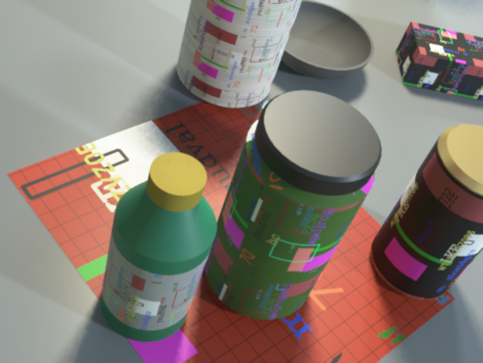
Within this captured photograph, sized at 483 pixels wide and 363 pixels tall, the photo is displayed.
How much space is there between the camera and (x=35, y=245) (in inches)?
17.65

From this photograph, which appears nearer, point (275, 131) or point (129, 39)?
point (275, 131)

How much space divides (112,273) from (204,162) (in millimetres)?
169

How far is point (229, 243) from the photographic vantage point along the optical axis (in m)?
0.415

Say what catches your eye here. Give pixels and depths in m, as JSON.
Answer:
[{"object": "bowl", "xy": [327, 42], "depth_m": 0.681}, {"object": "bottle", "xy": [158, 249], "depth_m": 0.355}]

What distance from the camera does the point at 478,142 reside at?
0.436 m

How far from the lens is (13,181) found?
1.569 feet

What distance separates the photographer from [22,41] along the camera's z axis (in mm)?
578

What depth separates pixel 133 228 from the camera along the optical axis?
0.357 m

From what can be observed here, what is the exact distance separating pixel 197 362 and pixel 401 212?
0.565ft

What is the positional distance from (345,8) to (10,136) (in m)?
0.405

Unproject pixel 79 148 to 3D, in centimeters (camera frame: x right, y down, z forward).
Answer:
(-12.3, -2.5, 51.4)

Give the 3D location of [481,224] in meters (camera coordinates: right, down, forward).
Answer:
(0.153, 0.028, 0.428)

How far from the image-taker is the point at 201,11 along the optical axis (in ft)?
1.733

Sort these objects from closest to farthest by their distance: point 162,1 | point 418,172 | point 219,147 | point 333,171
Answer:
1. point 333,171
2. point 418,172
3. point 219,147
4. point 162,1

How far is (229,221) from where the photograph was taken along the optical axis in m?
0.409

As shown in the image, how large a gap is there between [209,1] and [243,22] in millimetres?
31

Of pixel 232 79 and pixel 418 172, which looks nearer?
pixel 418 172
